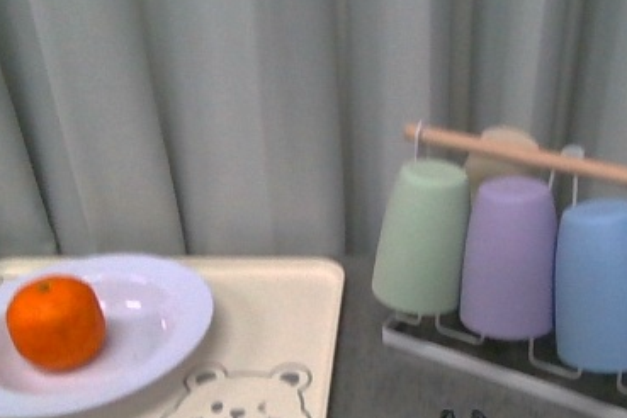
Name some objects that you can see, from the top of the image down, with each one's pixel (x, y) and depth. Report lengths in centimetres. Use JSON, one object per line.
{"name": "green cup", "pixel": [423, 228], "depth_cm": 52.1}
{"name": "purple cup", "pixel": [507, 282], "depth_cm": 50.0}
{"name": "orange fruit", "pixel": [56, 323], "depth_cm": 53.8}

